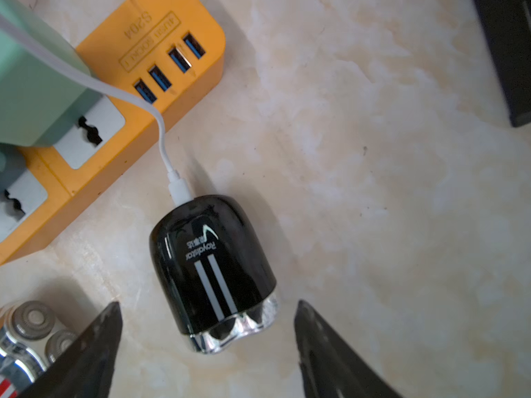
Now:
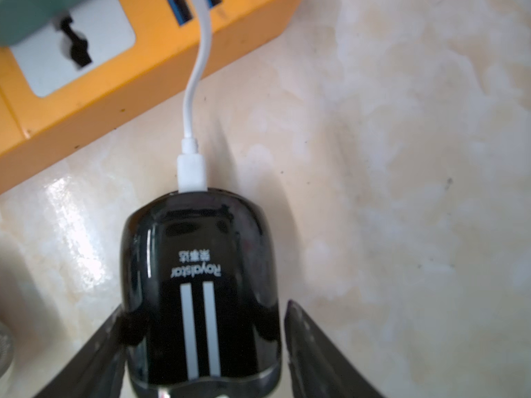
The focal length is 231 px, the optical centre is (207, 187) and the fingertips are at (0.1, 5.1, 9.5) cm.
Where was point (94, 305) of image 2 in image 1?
[132, 303]
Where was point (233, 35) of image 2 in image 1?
[184, 98]
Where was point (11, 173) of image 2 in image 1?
[61, 222]
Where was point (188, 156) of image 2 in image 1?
[174, 182]
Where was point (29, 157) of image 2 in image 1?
[73, 208]
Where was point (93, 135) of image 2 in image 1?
[109, 182]
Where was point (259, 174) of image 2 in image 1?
[228, 179]
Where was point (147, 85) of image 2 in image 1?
[137, 143]
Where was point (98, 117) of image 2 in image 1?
[111, 170]
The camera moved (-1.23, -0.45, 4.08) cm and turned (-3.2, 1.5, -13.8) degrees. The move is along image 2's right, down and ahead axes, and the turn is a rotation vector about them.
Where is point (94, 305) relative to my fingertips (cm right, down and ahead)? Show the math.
Match in image 1: (132, 303)
Lens distortion: small
With the camera's turn undone = (132, 303) rotated by (3.2, -1.5, 13.8) degrees = (103, 267)
Disparity in y = 267 - 305 = -38 px
Pixels from centre = 267 - 187 = 80 px
Depth = (focal length · move down - pixels from centre · move ahead) / disparity = (231 · (-0.45) - 80 · 4.08) / (-38) = (-103.95 - 326.4) / (-38) = -430.35 / (-38) = 11.3 cm
Right of the camera ≈ -5.5 cm
Down from the camera ≈ 5.4 cm
From the fingertips = (right, down, depth) - fingertips = (-5.5, 5.4, 11.3) - (0.1, 5.1, 9.5) = (-5.6, 0.3, 1.8) cm
Between the fingers? no
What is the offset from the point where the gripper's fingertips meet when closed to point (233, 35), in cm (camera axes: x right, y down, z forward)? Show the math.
Match in image 1: (184, 98)
Lens distortion: small
With the camera's turn undone = (184, 98) rotated by (3.2, -1.5, 13.8) degrees = (201, 79)
Disparity in y = 79 - 35 = 44 px
Pixels from centre = 79 - 187 = -108 px
Depth = (focal length · move down - pixels from centre · move ahead) / disparity = (231 · (-0.45) - (-108) · 4.08) / 44 = (-103.95 - (-440.64)) / 44 = 336.69 / 44 = 7.7 cm
Right of the camera ≈ 0.9 cm
Down from the camera ≈ -4.7 cm
From the fingertips = (right, down, depth) - fingertips = (0.9, -4.7, 7.7) - (0.1, 5.1, 9.5) = (0.8, -9.8, -1.8) cm
Between the fingers? no
